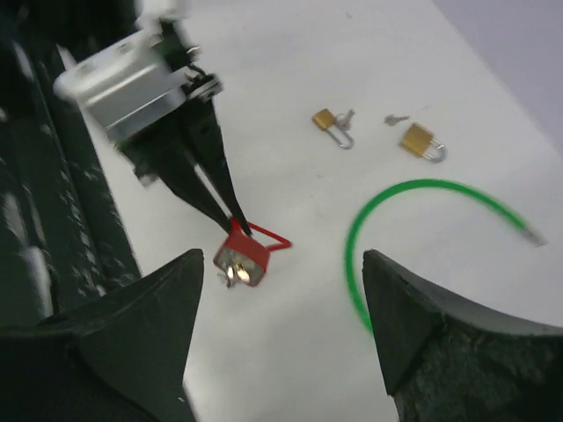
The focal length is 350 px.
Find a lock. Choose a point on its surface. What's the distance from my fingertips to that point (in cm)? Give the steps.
Where the fingertips would meet: pixel (283, 258), depth ≈ 14.9 cm
Lock: pixel (419, 140), depth ≈ 53.1 cm
Ahead = object depth - fingertip depth = 53.1 - 14.9 = 38.2 cm
Right of the fingertips ≈ 20.9 cm
Down from the fingertips ≈ -13.4 cm
Distance = √(ahead² + right² + down²) = √(38.2² + 20.9² + (-13.4)²) = 45.6 cm
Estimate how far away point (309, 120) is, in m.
0.530
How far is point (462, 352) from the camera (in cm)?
6.6
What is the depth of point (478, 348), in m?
0.061
